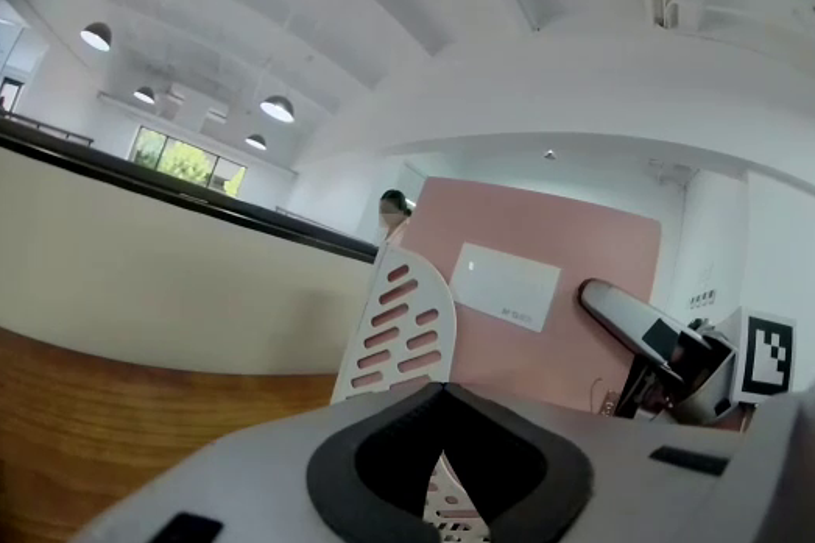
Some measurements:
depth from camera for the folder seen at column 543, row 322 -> The camera is 16.4 cm from the folder seen at column 543, row 322.
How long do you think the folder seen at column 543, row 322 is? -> I'd say 7.9 cm.
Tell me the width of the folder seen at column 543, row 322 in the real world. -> Around 5.0 cm, I'd say.
